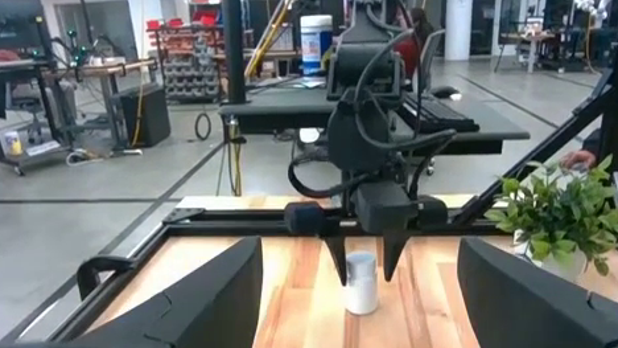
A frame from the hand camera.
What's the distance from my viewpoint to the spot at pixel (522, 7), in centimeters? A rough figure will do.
428 cm
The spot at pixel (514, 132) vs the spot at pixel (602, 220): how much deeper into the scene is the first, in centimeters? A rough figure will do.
47 cm
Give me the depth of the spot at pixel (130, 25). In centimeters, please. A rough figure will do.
439 cm
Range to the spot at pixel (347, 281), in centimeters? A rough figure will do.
52 cm
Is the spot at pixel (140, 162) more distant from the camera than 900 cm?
Nope
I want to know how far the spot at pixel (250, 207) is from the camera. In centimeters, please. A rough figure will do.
83 cm
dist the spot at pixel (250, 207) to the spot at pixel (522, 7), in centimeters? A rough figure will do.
449 cm
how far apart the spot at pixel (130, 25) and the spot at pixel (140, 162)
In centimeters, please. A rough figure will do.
158 cm
